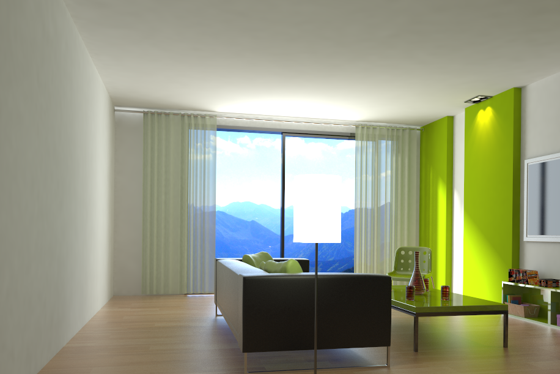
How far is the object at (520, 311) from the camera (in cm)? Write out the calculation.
Edge pixels: (508, 310), (539, 310)
True span ≈ 34.4 cm
Span in the image = 539 − 508 = 31 px
Focal length ≈ 540 px
Distance from the camera = focal length × true span ÷ span in the image = 540 × 34.4 ÷ 31 = 599.2 cm
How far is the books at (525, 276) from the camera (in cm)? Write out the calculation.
Edge pixels: (508, 275), (539, 278)
True span ≈ 34.6 cm
Span in the image = √((539 − 508)² + (278 − 275)²) = 31 px
Distance from the camera = focal length × true span ÷ span in the image = 540 × 34.6 ÷ 31 = 602.7 cm
